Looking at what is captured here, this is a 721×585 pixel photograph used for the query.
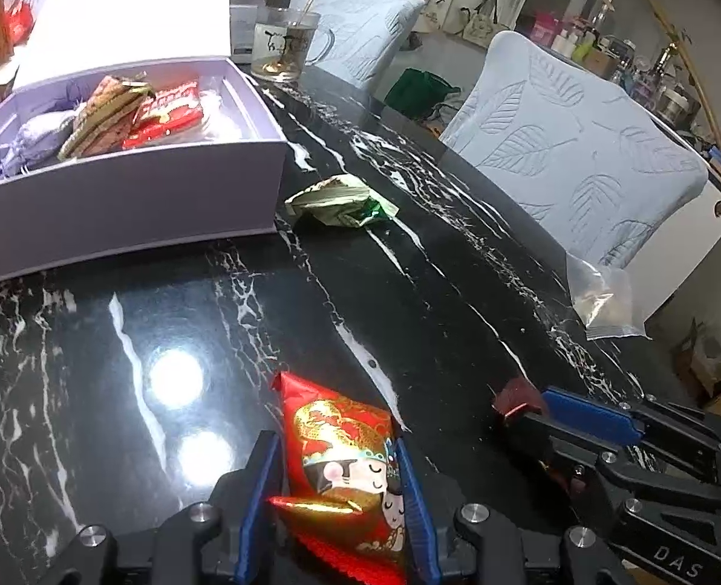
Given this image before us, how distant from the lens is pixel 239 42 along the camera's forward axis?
1.526ft

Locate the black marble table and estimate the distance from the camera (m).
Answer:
(93, 371), 0.121 m

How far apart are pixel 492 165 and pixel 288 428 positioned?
60.4cm

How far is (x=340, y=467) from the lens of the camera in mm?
91

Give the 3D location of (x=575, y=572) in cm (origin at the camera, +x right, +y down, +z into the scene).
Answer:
(4.5, 5.3, 4.9)

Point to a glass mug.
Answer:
(283,44)

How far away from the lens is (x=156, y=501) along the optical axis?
97 mm

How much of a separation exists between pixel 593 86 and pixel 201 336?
71.5 centimetres

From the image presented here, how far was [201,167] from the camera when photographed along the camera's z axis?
159 mm

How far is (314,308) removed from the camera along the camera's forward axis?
0.579ft

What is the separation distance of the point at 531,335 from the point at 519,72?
568 mm

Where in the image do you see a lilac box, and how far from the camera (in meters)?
(106, 210), 0.147 meters

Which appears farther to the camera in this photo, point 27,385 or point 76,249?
point 76,249

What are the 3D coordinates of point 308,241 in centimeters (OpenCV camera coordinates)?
(-3.0, -3.0, 21.1)

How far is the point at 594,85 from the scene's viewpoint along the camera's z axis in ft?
1.613

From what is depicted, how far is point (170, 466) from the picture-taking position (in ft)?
0.352

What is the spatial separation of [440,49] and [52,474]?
2553 millimetres

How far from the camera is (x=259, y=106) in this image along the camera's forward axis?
21.0 cm

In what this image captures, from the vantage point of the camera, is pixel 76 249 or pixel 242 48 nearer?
pixel 76 249

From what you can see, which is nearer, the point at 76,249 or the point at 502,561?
the point at 502,561
